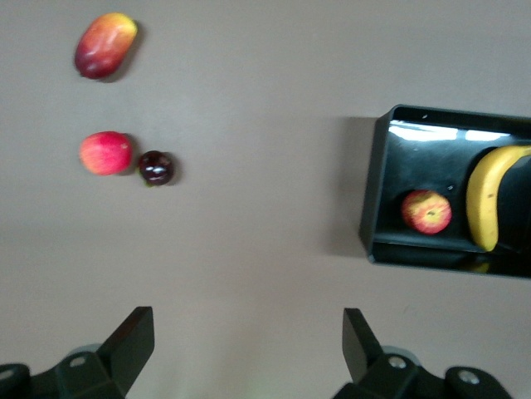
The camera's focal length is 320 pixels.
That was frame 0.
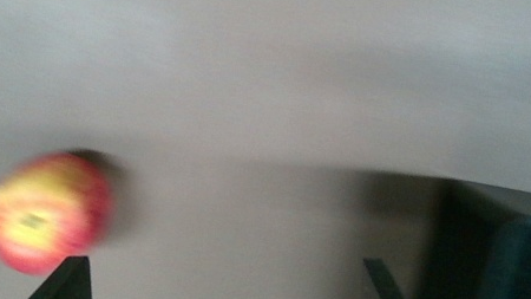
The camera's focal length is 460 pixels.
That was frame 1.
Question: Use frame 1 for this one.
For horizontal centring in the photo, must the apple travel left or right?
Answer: right

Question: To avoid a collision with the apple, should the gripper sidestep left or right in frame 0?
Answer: left

